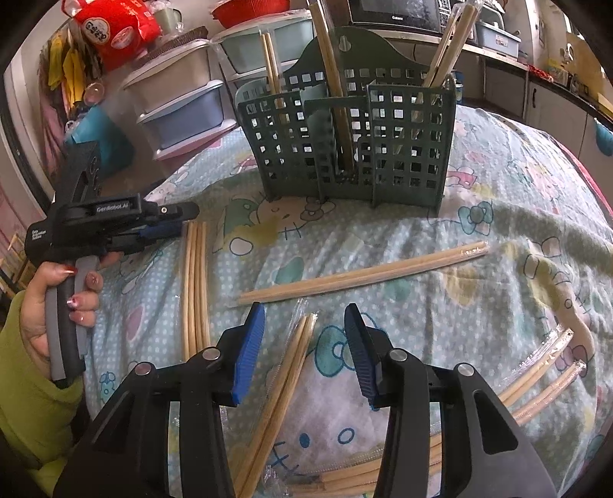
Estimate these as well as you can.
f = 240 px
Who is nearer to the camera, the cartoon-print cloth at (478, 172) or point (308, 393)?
point (308, 393)

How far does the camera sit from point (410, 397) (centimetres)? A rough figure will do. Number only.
5

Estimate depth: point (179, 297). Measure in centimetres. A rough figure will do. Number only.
17

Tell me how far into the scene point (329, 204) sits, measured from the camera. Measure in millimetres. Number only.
213

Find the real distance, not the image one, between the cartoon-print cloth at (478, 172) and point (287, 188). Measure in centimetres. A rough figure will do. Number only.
22

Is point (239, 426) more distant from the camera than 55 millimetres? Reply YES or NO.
YES

